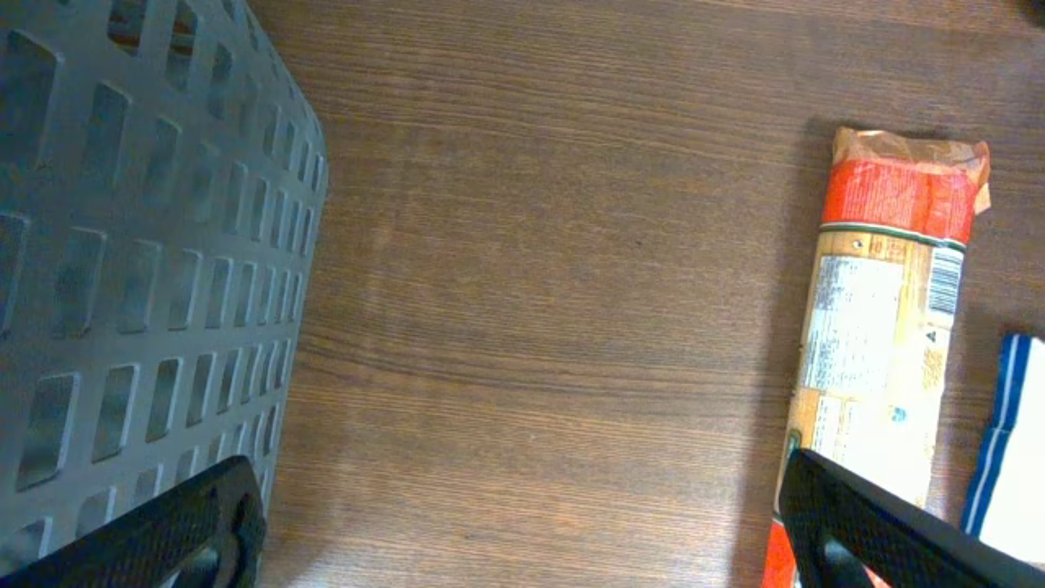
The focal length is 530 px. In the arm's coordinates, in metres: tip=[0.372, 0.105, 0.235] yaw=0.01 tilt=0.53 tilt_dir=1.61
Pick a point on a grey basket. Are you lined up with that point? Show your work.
Grey basket: at (133, 260)
Going straight down, the gripper lands at: (528, 376)
Offset right in the picture ≈ -0.126 m
Offset up in the picture ≈ 0.048 m
Picture right, in the arm's axes = (cos(yaw), sin(yaw)) = (cos(0.01), sin(0.01)) = (1.000, 0.010)
Picture up, in the arm's axes = (-sin(yaw), cos(yaw)) = (-0.010, 1.000)
Move = offset right * picture right + offset up * picture up = -0.126 * (1.000, 0.010) + 0.048 * (-0.010, 1.000) = (-0.126, 0.047) m
Target = tip + move = (0.372, 0.105) + (-0.126, 0.047) = (0.246, 0.152) m
Distance to move = sqrt((-0.126)^2 + 0.047^2) = 0.134 m
Lined up (within 0.02 m)? 0.134 >= 0.02, so no
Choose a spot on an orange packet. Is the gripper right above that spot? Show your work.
Orange packet: at (884, 342)
Going straight down, the gripper lands at: (528, 376)
Offset right in the picture ≈ 0.207 m
Offset up in the picture ≈ 0.025 m
Picture right, in the arm's axes = (cos(yaw), sin(yaw)) = (cos(0.01), sin(0.01)) = (1.000, 0.010)
Picture up, in the arm's axes = (-sin(yaw), cos(yaw)) = (-0.010, 1.000)
Move = offset right * picture right + offset up * picture up = 0.207 * (1.000, 0.010) + 0.025 * (-0.010, 1.000) = (0.207, 0.027) m
Target = tip + move = (0.372, 0.105) + (0.207, 0.027) = (0.579, 0.132) m
Distance to move = sqrt(0.207^2 + 0.027^2) = 0.209 m
Lined up (within 0.02 m)? 0.209 >= 0.02, so no
